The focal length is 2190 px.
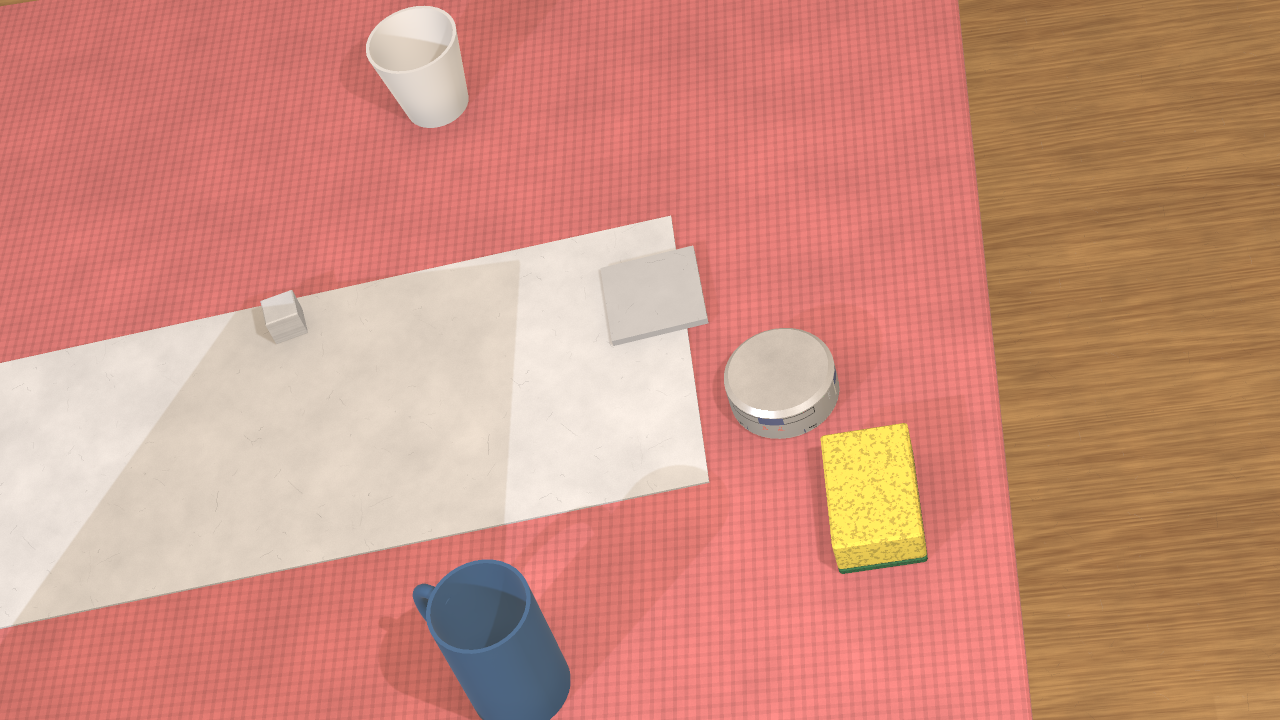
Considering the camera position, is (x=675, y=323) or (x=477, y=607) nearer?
(x=477, y=607)

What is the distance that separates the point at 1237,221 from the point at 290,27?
1.078 m

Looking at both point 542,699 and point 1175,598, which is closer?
point 542,699

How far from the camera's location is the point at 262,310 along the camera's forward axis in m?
1.821

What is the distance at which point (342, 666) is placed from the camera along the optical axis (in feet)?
5.344

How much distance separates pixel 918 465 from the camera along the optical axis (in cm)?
162.5

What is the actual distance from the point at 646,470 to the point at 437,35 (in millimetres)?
492

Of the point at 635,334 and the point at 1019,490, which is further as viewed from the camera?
the point at 1019,490

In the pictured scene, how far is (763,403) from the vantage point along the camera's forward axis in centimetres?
164.6

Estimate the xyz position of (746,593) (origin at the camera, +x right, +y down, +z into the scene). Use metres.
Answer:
(0.077, 0.169, 1.591)

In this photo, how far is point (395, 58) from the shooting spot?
1.945 meters

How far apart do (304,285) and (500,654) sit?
50.5 cm

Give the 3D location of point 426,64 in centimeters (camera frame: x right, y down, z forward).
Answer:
(-19.1, -26.4, 196.5)

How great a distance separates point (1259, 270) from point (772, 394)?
0.959 metres

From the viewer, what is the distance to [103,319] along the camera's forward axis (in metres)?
1.895

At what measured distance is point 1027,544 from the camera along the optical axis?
2261 mm

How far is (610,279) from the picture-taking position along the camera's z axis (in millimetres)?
1787
